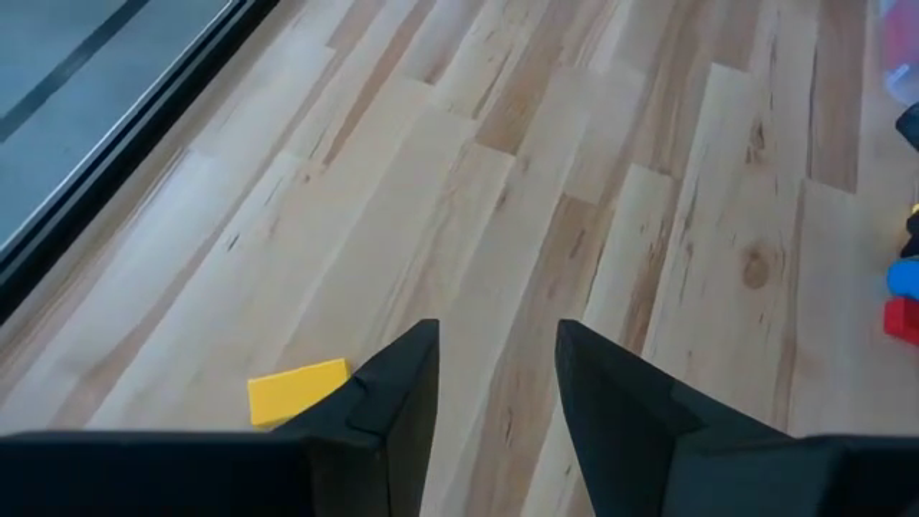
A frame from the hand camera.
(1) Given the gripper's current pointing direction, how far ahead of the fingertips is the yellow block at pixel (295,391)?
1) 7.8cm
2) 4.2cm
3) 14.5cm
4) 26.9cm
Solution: 3
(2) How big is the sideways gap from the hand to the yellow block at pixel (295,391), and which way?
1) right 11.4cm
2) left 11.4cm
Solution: 2
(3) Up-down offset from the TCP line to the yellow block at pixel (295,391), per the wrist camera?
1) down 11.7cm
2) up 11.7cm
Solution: 1
